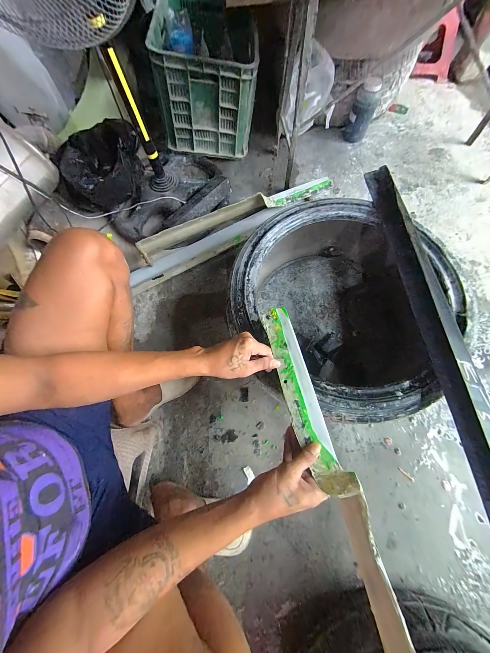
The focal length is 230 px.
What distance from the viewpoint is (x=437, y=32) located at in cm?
103.2

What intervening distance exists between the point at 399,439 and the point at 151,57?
142.4 centimetres

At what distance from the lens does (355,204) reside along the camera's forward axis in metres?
0.63

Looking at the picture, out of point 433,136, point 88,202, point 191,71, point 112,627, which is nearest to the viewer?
point 112,627

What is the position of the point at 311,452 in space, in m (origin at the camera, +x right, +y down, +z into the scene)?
(0.102, 0.194, 0.351)

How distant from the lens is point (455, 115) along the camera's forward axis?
3.362 ft

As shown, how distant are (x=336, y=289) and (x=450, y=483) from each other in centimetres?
63.0

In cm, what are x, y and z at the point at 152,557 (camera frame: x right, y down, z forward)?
(-11.7, 29.2, 28.8)

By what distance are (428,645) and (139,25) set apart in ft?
5.72

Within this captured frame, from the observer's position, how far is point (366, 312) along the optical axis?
0.75m

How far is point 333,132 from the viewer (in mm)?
1027

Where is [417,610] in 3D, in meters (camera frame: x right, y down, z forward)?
(0.355, 0.584, 0.469)

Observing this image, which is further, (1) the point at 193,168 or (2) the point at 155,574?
(1) the point at 193,168

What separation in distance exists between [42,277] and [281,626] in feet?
2.92

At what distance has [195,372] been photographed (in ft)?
1.26

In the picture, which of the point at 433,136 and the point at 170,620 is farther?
the point at 433,136

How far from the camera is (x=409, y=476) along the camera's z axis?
63.0cm

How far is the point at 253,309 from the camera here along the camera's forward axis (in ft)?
1.81

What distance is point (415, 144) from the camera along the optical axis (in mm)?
1003

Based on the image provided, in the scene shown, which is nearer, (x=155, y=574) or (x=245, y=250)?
(x=155, y=574)

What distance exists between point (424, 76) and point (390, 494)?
1.82m

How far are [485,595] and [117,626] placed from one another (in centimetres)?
83.7

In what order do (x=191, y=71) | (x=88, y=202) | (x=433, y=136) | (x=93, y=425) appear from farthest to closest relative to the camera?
(x=433, y=136), (x=88, y=202), (x=191, y=71), (x=93, y=425)
